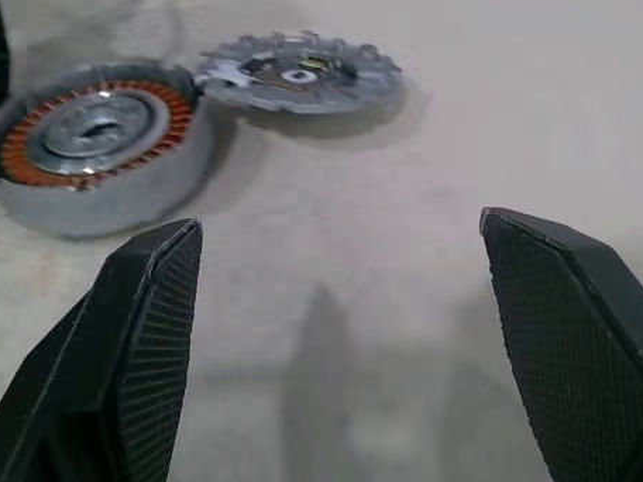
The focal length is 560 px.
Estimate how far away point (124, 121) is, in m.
0.219
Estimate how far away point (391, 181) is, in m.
0.198
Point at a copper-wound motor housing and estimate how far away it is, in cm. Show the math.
Location: (89, 155)
Edge pixels: (1, 201), (204, 99)
Size in the image = sqrt((204 - 1)**2 + (201 - 99)**2) = 227 px
Actual size ~ 8.3 cm
Depth = focal length * actual size / size in the image = 560 * 8.3 / 227 = 20.5 cm
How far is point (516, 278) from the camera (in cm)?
9.0
